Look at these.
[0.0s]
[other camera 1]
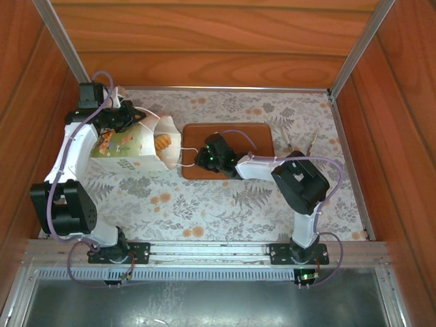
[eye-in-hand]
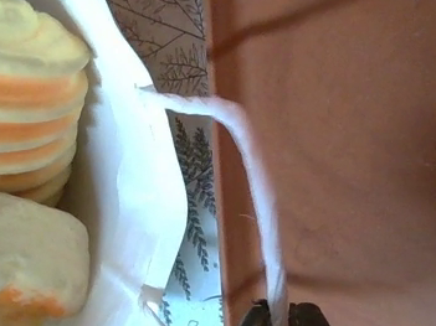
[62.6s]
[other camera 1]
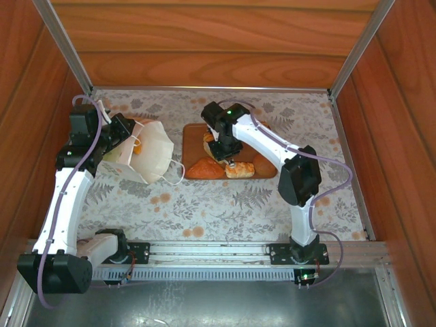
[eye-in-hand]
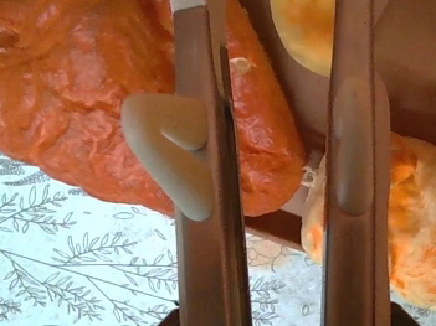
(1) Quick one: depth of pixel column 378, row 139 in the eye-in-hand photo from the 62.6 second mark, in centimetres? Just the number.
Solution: 7.6
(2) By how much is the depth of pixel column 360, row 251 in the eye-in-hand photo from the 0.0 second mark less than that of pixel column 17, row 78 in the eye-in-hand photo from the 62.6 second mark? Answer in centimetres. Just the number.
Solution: 2.6
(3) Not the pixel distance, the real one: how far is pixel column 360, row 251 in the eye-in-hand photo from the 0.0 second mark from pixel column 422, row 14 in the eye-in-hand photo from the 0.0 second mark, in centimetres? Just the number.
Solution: 6.4
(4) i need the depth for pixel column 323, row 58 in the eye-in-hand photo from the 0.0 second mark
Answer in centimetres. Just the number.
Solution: 13.8
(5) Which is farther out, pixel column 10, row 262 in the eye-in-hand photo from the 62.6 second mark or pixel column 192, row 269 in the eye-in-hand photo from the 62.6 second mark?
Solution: pixel column 10, row 262 in the eye-in-hand photo from the 62.6 second mark
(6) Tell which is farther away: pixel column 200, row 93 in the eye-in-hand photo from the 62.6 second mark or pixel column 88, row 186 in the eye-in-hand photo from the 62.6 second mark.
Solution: pixel column 88, row 186 in the eye-in-hand photo from the 62.6 second mark
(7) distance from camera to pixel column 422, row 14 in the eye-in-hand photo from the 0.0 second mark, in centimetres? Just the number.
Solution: 11.4
